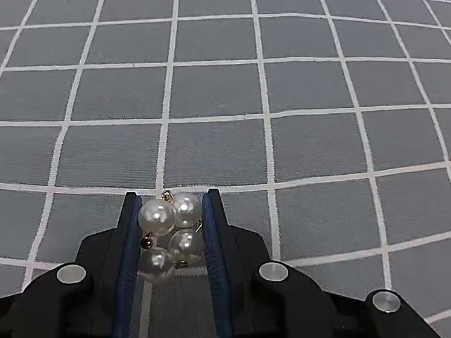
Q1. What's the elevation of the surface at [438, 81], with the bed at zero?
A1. Measured up from the bed, the surface at [438, 81] is at 0 mm.

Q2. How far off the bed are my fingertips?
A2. To bring its tips level with the bed, the hand must descend 19 mm.

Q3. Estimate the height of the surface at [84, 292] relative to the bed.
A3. The surface at [84, 292] is 68 mm above the bed.

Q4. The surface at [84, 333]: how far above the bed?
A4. Measured up from the bed, the surface at [84, 333] is at 73 mm.

